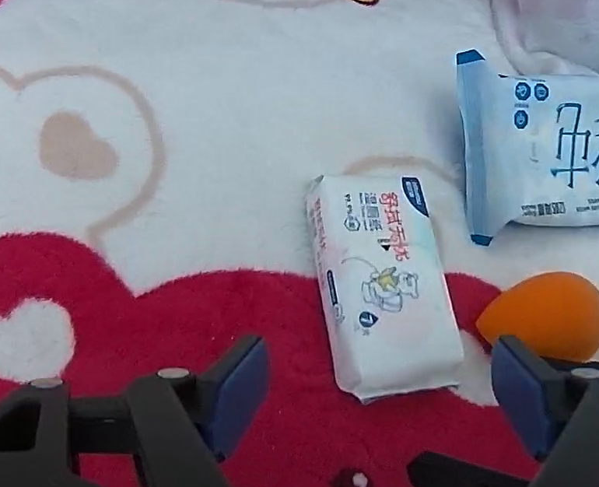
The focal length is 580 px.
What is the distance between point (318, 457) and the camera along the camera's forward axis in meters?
0.181

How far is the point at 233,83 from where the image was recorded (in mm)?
242

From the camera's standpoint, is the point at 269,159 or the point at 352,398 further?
the point at 269,159

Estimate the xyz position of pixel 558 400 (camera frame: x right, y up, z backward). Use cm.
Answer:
(4.9, -3.1, -10.2)

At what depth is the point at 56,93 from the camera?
22.1 cm

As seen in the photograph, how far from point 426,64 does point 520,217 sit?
0.308 feet

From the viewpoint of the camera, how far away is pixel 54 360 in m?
0.178

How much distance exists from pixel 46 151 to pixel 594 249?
0.244 m

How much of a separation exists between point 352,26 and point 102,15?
0.121m

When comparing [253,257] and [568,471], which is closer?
[568,471]

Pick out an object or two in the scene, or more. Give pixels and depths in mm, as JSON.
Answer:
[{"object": "small white tissue pack", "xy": [380, 295], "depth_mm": 195}, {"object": "red-and-white bear blanket", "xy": [61, 166], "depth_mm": 210}, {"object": "larger blue wipes pack", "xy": [562, 148], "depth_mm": 236}, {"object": "orange egg-shaped sponge", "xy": [542, 315], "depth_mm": 200}]

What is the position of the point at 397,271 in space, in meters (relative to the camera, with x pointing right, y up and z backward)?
(0.034, -0.010, -0.200)

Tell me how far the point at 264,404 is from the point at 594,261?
16.5 centimetres

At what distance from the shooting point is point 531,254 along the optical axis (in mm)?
240

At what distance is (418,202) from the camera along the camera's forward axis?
0.215m

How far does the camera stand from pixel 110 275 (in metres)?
0.196

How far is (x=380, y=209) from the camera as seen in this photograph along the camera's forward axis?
0.686 feet

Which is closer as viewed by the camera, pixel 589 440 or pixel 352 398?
pixel 589 440
